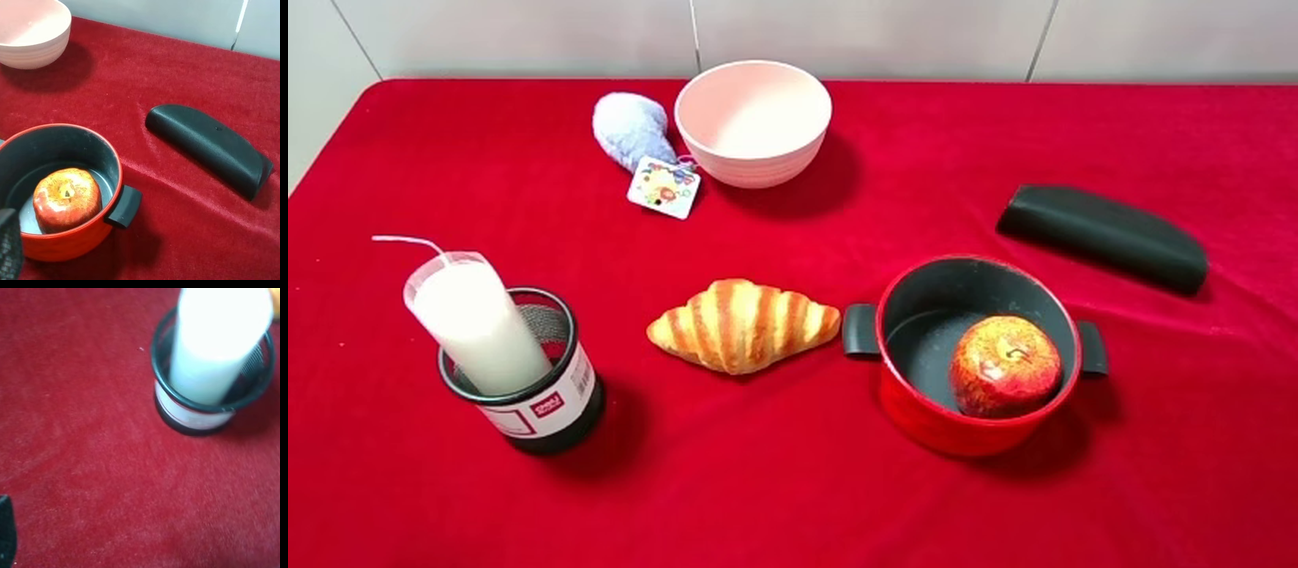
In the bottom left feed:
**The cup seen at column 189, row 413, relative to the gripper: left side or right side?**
Right.

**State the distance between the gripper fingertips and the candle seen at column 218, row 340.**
~4.5 inches.

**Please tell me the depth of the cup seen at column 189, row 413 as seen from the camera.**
~10.5 inches.

